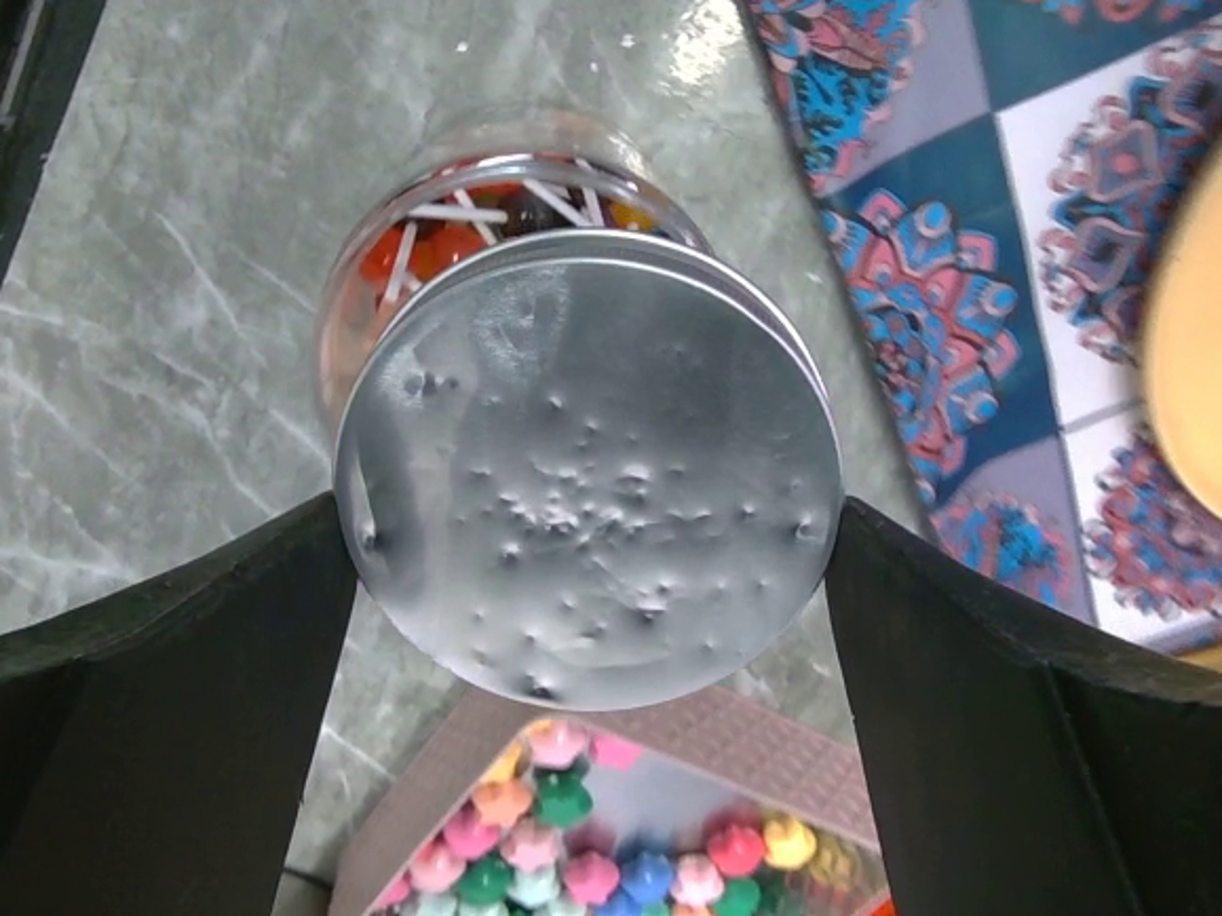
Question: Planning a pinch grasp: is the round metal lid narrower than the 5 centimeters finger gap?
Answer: No

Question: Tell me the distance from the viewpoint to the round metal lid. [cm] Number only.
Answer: 13.2

